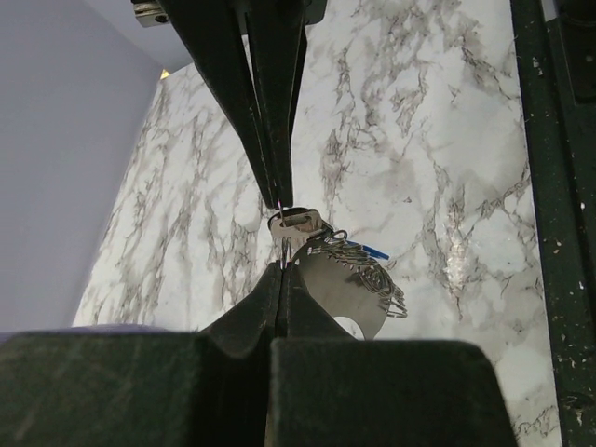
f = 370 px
[INFO] depth to the surface at (27, 217) (cm): 61.4
[INFO] the surface at (184, 105) vs the surface at (6, 291) nearer: surface at (6, 291)
[INFO] the surface at (332, 110) camera distance (cm): 48.4
[INFO] depth of the surface at (527, 432) (cm): 25.0
